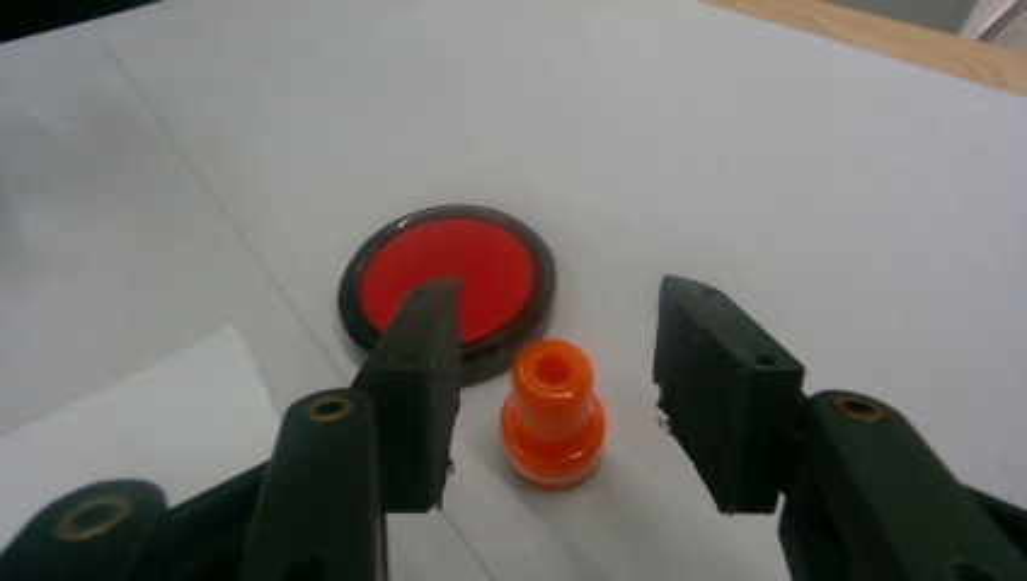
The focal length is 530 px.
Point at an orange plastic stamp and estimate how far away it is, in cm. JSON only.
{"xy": [553, 417], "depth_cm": 11.8}
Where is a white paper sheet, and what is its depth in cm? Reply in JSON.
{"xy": [175, 429], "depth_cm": 15.1}
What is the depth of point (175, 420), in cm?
15.3
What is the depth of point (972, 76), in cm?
28.7
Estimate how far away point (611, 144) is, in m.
0.231
